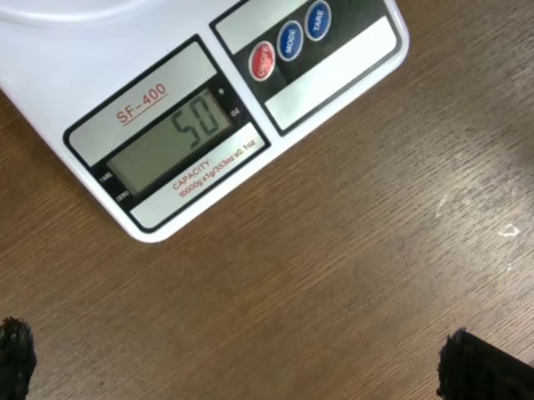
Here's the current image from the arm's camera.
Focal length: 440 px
1. Gripper needs to face the scale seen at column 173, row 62. What's the shift across and up/down? In centimeters, please. Round it. Spell it out.
Left: three centimetres, up: four centimetres.
2. if the hand moves 5 centimetres straight ahead, does it still fall short of the scale
(Y/N)
Y.
